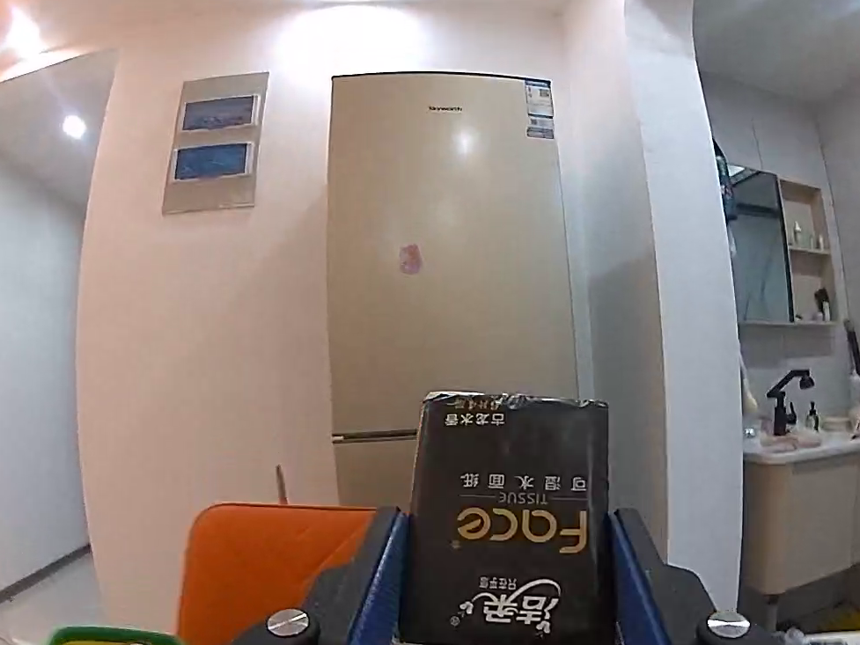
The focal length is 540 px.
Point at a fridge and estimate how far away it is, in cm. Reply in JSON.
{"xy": [447, 236], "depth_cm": 109.9}
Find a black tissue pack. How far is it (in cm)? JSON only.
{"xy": [510, 546], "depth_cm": 11.3}
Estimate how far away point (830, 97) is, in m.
1.87
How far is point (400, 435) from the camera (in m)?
1.06
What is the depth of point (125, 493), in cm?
136.2
